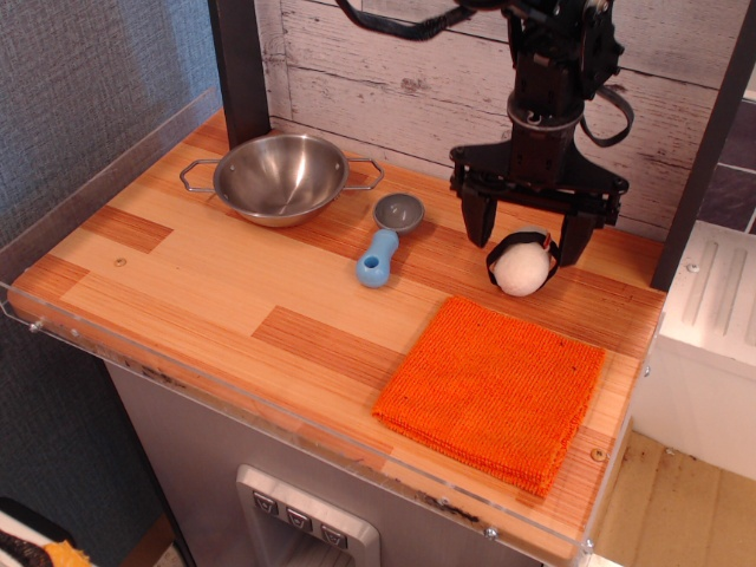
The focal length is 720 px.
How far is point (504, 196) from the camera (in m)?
0.44
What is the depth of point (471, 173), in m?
0.43
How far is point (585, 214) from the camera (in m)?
0.41
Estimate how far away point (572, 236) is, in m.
0.43
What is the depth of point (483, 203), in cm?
43.7
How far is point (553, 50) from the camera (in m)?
0.36
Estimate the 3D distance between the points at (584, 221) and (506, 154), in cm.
6.1
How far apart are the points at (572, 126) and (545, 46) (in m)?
0.04
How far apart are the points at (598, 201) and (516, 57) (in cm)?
9.8
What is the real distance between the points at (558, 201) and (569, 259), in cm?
4.2
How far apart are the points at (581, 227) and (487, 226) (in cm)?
6.9
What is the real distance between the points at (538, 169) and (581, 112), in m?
0.04
